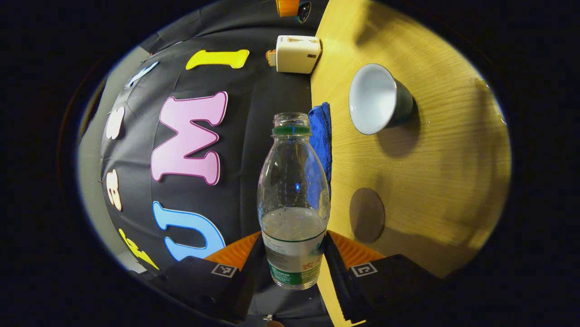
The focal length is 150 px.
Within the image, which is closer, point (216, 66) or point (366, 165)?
point (366, 165)

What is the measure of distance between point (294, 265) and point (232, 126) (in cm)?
46.9

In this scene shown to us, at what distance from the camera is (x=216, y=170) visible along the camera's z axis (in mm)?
420

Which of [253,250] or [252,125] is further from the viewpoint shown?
[252,125]

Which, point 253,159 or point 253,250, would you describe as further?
point 253,159

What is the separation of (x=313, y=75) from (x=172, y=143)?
0.614 metres

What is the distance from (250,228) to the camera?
45.0 centimetres

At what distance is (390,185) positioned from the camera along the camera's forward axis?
130 mm

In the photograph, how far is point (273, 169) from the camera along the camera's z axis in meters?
0.097

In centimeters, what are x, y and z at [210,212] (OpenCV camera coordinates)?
(-27.7, 17.3, 41.0)

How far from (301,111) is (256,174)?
306 mm

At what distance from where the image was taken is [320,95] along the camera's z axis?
0.423 meters

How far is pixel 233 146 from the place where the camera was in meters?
0.442

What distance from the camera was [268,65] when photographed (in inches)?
18.91

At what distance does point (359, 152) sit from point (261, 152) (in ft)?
1.109

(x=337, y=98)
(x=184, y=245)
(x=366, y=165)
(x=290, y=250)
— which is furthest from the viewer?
(x=184, y=245)

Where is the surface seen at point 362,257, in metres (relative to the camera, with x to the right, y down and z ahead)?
(0.049, 0.072, 0.075)

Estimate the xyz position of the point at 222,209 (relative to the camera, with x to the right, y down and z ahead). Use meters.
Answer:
(-0.233, 0.158, 0.423)

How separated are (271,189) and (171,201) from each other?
517 millimetres

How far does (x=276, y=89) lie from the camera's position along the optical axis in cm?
49.0

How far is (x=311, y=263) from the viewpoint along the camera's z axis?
4.00 inches

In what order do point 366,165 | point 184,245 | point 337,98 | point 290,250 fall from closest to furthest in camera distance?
1. point 290,250
2. point 366,165
3. point 337,98
4. point 184,245

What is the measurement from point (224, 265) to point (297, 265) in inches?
2.48
